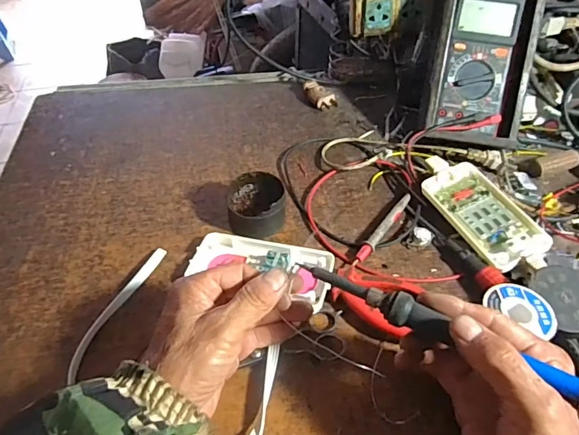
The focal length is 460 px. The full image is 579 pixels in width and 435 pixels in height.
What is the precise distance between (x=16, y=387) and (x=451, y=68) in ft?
1.746

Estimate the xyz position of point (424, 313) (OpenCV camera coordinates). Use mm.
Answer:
(87, 62, 294)

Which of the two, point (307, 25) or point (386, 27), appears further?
point (307, 25)

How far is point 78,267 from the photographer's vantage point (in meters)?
0.422

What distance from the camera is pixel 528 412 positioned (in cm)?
24.3

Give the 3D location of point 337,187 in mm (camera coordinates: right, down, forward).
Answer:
(53, -34, 509)

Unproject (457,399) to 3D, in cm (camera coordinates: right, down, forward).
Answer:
(12.3, 13.3, 33.5)

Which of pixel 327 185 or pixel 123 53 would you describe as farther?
pixel 123 53

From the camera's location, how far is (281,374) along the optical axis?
35.6cm

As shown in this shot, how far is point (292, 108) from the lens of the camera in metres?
0.622

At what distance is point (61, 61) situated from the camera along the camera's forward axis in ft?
7.957

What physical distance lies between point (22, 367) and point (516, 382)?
1.146 ft

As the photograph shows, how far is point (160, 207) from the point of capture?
1.574 ft

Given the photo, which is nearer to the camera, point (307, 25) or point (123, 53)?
point (307, 25)

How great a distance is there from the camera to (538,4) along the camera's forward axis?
0.506m

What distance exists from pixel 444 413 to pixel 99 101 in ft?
1.832

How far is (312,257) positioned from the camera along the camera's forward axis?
409 millimetres

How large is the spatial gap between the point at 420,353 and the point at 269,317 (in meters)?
0.117

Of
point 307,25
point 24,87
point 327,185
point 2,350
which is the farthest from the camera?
point 24,87

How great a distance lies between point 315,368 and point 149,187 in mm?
272

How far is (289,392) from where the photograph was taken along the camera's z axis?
0.346 m

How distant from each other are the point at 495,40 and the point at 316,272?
14.92 inches

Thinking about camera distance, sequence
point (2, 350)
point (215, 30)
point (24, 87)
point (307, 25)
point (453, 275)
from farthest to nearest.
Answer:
point (24, 87) > point (215, 30) > point (307, 25) > point (453, 275) > point (2, 350)
